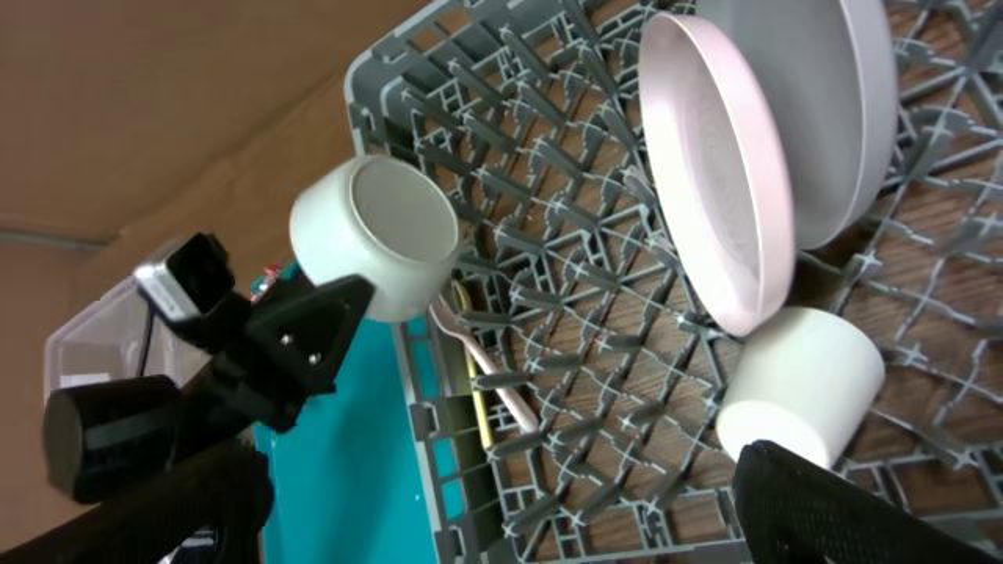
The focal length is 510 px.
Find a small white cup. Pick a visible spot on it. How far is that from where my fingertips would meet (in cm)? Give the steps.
Where the fingertips would meet: pixel (496, 466), depth: about 9.5 cm
Small white cup: pixel (373, 226), depth: about 31.6 cm
Ahead = object depth - fingertip depth = 31.6 - 9.5 = 22.1 cm
Right of the fingertips: about -7.6 cm
Down from the fingertips: about -6.8 cm
Distance = sqrt(ahead^2 + right^2 + down^2) = sqrt(22.1^2 + (-7.6)^2 + (-6.8)^2) = 24.3 cm
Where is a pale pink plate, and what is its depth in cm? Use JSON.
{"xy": [715, 149], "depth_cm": 33.1}
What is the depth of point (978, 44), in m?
0.31
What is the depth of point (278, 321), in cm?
31.1
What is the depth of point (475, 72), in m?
0.46
